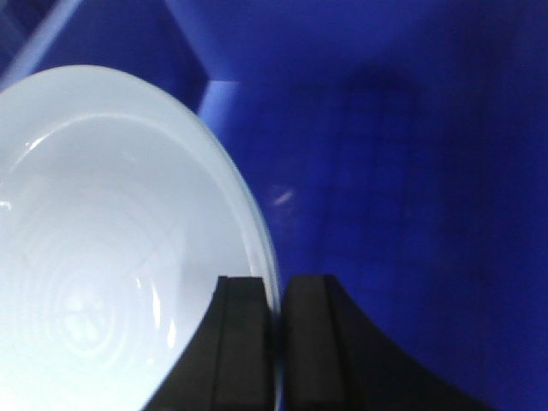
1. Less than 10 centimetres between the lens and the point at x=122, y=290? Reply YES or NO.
NO
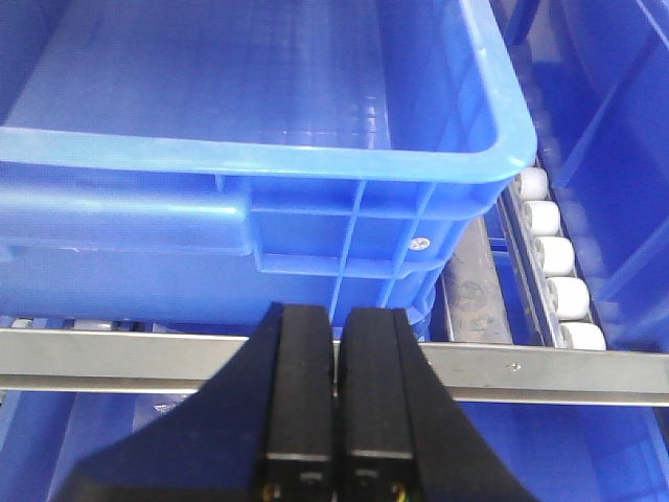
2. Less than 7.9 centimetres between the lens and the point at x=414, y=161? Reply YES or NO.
NO
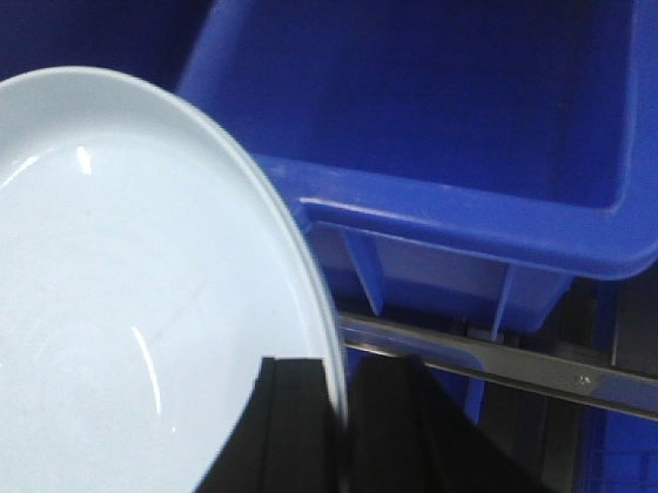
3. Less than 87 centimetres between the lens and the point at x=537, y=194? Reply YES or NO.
YES
